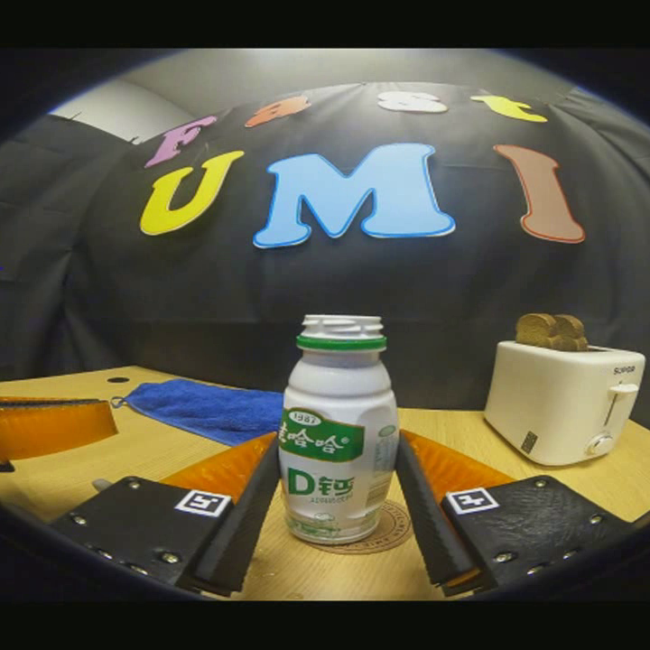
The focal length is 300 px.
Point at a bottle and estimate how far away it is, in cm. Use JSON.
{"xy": [339, 409], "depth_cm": 11.5}
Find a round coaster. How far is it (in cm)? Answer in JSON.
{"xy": [392, 533], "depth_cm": 15.5}
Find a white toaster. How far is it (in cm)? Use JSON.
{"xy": [536, 418], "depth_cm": 24.5}
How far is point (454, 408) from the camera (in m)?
0.46
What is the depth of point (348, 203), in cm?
47.1
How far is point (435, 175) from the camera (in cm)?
40.6
